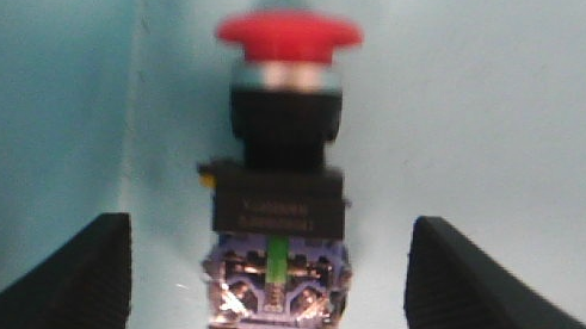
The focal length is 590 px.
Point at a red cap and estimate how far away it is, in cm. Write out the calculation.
Pixel: (272, 35)
Edge pixels: (217, 34), (361, 39)
Size in the image = sqrt((361 - 217)^2 + (39 - 34)^2) = 144 px
True size ≈ 3.8 cm
Distance = focal length * true size / size in the image = 590 * 3.8 / 144 = 15.6 cm
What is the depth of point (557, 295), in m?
0.181
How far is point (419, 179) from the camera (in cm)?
18.4
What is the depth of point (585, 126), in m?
0.179
